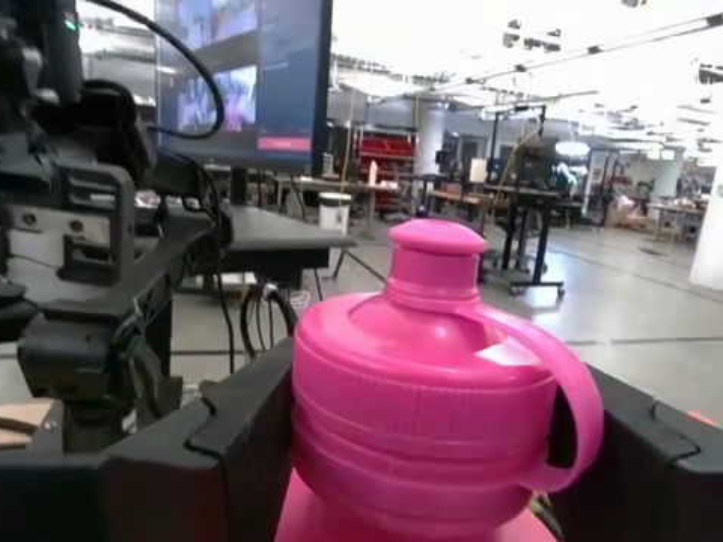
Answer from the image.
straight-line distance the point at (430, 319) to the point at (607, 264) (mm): 6705
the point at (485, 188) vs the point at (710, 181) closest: point at (485, 188)
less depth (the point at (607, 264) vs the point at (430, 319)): point at (430, 319)
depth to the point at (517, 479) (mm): 75
